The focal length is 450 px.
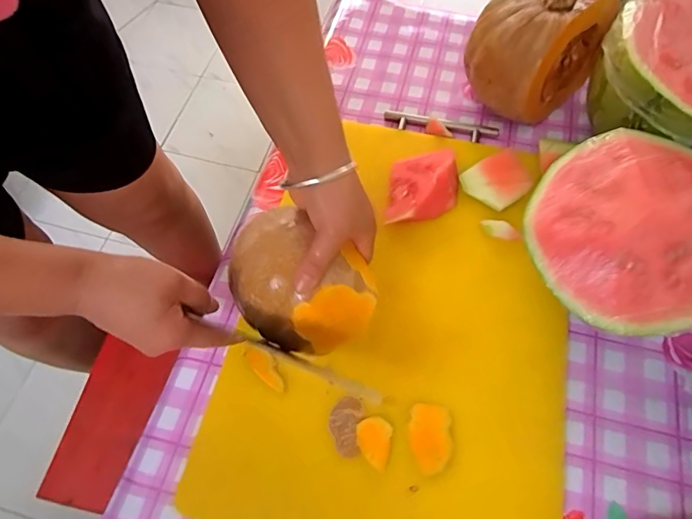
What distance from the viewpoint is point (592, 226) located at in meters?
0.415

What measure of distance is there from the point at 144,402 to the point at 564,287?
2.046ft

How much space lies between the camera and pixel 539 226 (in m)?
0.443

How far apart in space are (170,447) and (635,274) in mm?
458

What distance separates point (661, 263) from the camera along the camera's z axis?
0.395 metres

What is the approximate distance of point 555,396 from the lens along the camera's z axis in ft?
1.438

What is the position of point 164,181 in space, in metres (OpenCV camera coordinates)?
(-0.264, -0.113, 0.647)

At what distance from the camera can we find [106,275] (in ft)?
1.092

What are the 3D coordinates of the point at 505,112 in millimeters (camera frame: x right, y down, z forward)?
(193, -178, 546)

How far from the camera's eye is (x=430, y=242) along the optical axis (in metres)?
0.532

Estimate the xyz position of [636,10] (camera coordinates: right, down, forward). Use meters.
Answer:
(0.296, -0.253, 0.459)

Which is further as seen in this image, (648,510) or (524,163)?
(524,163)

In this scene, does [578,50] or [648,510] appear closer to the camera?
[648,510]

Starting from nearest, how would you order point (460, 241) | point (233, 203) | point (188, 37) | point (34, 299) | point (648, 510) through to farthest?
point (34, 299) → point (648, 510) → point (460, 241) → point (233, 203) → point (188, 37)

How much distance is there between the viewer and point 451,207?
0.536 m

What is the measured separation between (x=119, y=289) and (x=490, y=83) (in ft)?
1.521

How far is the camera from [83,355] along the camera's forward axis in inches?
30.32

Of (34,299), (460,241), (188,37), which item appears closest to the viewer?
(34,299)

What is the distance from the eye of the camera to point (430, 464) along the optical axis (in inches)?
16.23

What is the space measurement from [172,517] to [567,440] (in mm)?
373

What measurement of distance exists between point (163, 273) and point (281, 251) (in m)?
0.096

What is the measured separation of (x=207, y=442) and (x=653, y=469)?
41.8 cm

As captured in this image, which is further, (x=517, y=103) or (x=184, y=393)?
(x=517, y=103)
